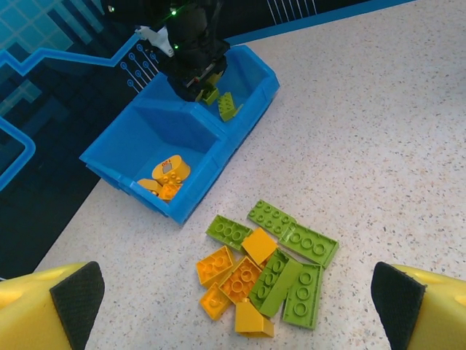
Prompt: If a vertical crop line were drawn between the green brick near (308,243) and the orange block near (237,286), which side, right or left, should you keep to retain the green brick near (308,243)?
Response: right

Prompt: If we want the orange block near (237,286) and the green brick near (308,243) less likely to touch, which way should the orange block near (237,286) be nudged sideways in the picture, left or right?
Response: left

